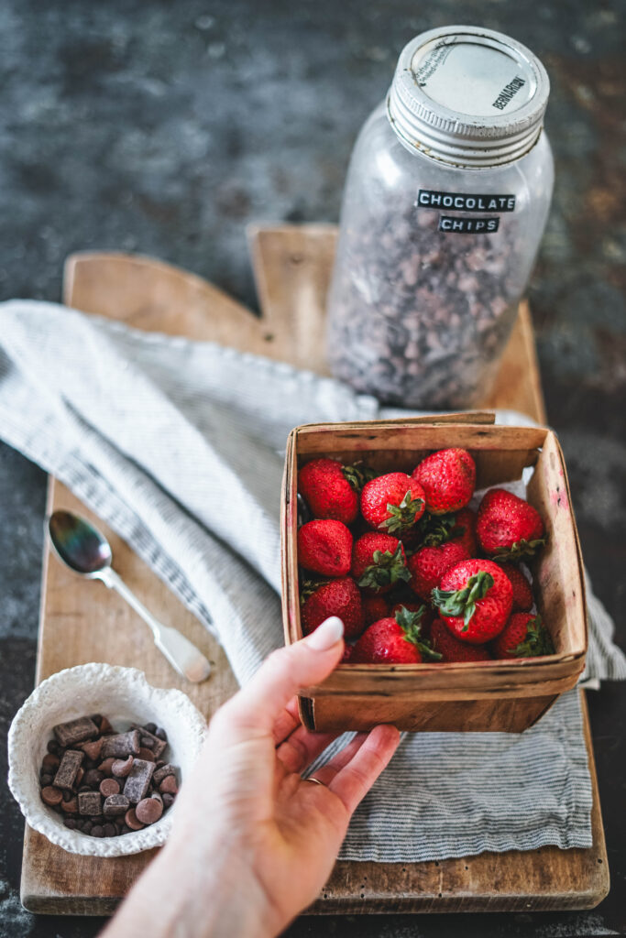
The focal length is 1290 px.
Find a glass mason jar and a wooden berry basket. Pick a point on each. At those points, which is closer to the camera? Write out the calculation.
Glass mason jar: at (440, 221), depth ≈ 72.8 cm
Wooden berry basket: at (451, 681), depth ≈ 61.4 cm
Depths: 61.4 < 72.8
Closer to the camera: wooden berry basket
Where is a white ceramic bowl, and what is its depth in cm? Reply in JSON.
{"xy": [121, 712], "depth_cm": 71.6}
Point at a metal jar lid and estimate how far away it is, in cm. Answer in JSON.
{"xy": [467, 95], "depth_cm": 70.1}
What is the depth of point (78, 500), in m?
0.812
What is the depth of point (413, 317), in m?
0.777
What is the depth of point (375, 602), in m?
0.679
